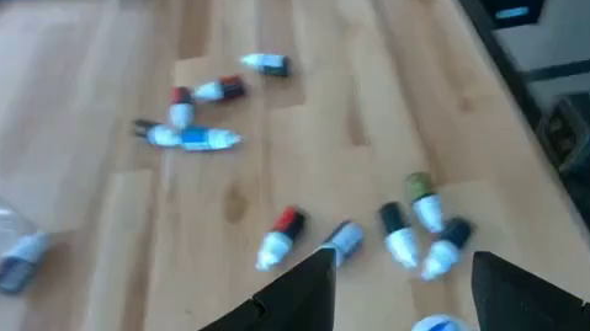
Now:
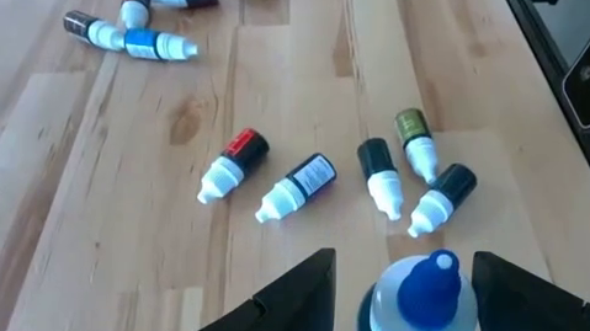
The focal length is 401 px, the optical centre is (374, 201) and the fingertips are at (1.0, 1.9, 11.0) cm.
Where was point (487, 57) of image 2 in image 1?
[473, 111]
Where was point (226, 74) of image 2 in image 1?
[261, 155]
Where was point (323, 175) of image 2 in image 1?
[354, 238]
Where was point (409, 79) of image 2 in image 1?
[413, 142]
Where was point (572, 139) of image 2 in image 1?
[554, 177]
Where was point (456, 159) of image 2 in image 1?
[457, 210]
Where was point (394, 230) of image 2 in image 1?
[413, 275]
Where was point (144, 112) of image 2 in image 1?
[203, 197]
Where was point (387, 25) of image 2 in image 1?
[388, 93]
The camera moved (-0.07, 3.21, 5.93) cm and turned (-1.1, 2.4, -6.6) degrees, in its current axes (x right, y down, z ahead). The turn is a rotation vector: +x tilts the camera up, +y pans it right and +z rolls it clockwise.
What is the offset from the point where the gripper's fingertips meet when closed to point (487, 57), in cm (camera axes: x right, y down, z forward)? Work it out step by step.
In image 1: (473, 111)
Lens distortion: small
With the camera's turn undone = (473, 111) rotated by (1.1, -2.4, 6.6) degrees = (466, 115)
Disparity in y = 115 - 57 = 58 px
Pixels from centre = 115 - 201 = -86 px
Depth = (focal length × move down - pixels from centre × move ahead) / disparity = (401 × 3.21 - (-86) × 5.93) / 58 = (1287.21 - (-509.98)) / 58 = 1797.19 / 58 = 31.0 cm
Right of the camera = (x - centre x) × depth / focal length = (487 - 374) × 31.0 / 401 = 8.7 cm
Down from the camera = (y - centre y) × depth / focal length = (57 - 201) × 31.0 / 401 = -11.1 cm
Offset = (right, down, depth) - fingertips = (8.7, -11.1, 31.0) - (1.0, 1.9, 11.0) = (7.7, -13.0, 20.0) cm
Between the fingers? no
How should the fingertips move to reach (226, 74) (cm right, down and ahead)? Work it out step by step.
In image 1: (261, 155)
Lens distortion: small
With the camera's turn undone = (261, 155) rotated by (1.1, -2.4, 6.6) degrees = (249, 133)
Disparity in y = 133 - 74 = 59 px
Pixels from centre = 133 - 201 = -68 px
Depth = (focal length × move down - pixels from centre × move ahead) / disparity = (401 × 3.21 - (-68) × 5.93) / 59 = (1287.21 - (-403.24)) / 59 = 1690.45 / 59 = 28.7 cm
Right of the camera ≈ -10.7 cm
Down from the camera ≈ -9.1 cm
Offset = (right, down, depth) - fingertips = (-10.7, -9.1, 28.7) - (1.0, 1.9, 11.0) = (-11.7, -11.0, 17.7) cm
Between the fingers? no
